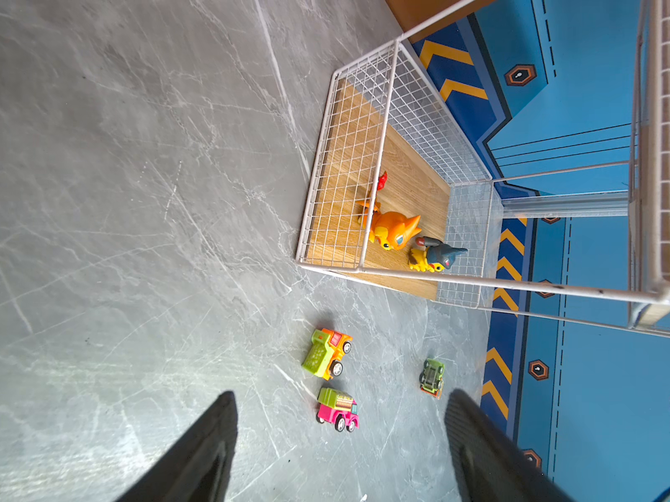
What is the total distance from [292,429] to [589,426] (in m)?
0.733

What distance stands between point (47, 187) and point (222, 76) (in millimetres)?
133

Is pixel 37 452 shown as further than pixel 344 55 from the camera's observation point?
No

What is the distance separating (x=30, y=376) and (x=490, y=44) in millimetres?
594

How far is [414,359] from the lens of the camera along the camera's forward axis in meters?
0.455

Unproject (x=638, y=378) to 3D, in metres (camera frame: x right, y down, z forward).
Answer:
(0.662, 0.259, 0.596)

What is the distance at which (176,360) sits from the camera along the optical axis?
20.9 centimetres

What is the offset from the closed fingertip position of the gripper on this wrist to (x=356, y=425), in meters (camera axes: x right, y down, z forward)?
(0.022, 0.130, 0.218)

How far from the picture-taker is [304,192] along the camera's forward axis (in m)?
0.282

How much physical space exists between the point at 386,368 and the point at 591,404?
1.930 feet

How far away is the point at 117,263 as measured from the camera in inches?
7.18

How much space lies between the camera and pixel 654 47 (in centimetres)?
12.4

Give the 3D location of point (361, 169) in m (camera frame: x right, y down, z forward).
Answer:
(0.030, -0.088, 0.322)

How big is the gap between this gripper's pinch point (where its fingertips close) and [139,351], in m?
0.165

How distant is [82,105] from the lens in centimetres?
16.7

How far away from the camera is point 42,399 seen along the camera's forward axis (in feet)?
0.533

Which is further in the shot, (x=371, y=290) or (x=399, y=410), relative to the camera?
(x=399, y=410)

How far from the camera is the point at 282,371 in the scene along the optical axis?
27.4 centimetres

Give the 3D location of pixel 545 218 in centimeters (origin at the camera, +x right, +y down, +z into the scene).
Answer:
(60.1, -8.7, 77.9)

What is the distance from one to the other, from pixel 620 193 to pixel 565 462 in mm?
609

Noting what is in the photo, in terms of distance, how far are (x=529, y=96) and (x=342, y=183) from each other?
426mm

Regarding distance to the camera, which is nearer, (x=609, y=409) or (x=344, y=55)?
(x=344, y=55)

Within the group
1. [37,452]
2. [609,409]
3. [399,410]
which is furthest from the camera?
[609,409]

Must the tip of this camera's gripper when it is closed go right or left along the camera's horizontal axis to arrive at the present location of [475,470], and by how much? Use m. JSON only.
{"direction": "right", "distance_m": 0.036}

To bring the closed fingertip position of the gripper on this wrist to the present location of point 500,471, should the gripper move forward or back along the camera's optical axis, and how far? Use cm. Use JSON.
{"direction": "back", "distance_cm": 3.1}

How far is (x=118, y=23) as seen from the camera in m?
0.176

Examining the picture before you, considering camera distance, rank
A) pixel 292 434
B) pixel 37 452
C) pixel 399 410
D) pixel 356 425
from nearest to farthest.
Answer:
pixel 37 452 → pixel 292 434 → pixel 356 425 → pixel 399 410
